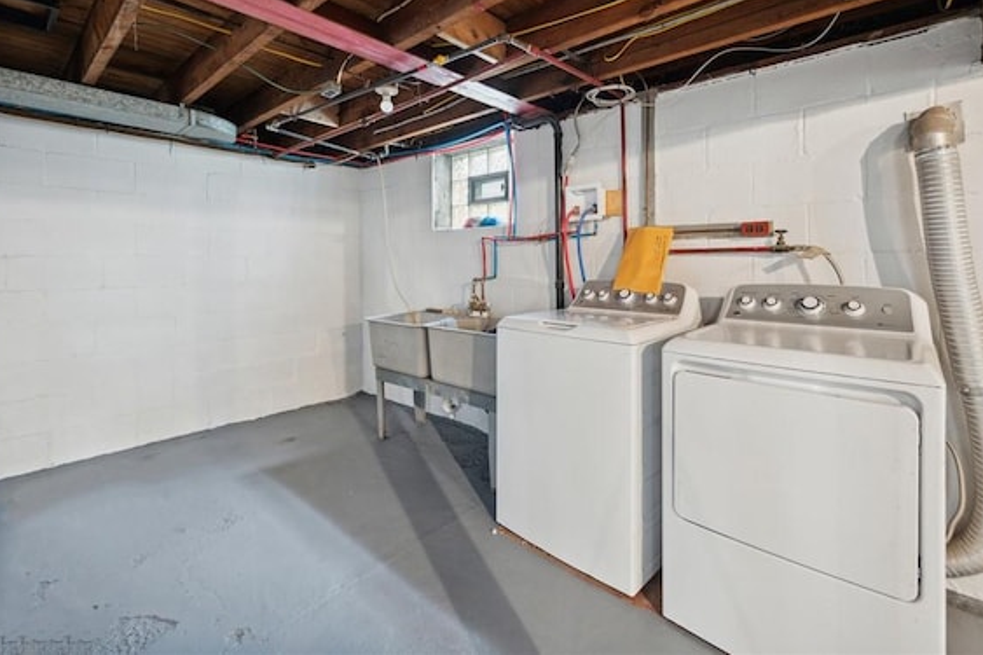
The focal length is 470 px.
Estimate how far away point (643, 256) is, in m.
2.191
